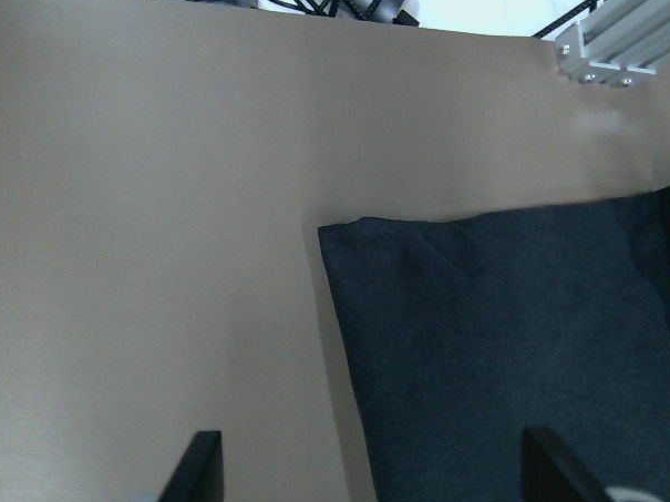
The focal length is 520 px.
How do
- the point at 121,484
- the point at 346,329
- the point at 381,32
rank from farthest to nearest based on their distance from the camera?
the point at 381,32, the point at 346,329, the point at 121,484

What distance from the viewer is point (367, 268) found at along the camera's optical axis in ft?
0.905

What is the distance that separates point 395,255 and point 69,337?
166 mm

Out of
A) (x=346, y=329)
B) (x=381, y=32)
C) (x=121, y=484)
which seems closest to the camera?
(x=121, y=484)

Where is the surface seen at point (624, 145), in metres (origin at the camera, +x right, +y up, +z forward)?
(0.193, 0.070, 0.346)

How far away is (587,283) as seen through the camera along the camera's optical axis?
0.311 metres

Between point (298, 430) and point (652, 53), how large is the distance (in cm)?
30.7

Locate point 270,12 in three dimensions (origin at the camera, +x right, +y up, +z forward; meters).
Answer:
(-0.038, 0.139, 0.301)

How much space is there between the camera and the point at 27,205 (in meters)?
0.244

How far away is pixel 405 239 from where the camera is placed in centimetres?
28.5

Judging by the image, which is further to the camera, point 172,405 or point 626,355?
point 626,355

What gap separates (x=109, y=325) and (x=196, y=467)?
0.146 m

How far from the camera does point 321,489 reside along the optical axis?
0.817ft

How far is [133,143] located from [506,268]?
8.50 inches

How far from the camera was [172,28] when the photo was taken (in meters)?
0.283

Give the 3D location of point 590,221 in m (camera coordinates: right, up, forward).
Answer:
(0.160, 0.019, 0.323)

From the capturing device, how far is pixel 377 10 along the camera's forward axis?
403 millimetres

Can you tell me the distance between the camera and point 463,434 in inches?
10.58

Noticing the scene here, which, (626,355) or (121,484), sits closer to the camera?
(121,484)

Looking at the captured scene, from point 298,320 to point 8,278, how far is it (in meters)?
0.137

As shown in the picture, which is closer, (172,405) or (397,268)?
(172,405)

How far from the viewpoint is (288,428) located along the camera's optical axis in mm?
251

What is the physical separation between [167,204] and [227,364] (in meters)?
0.086
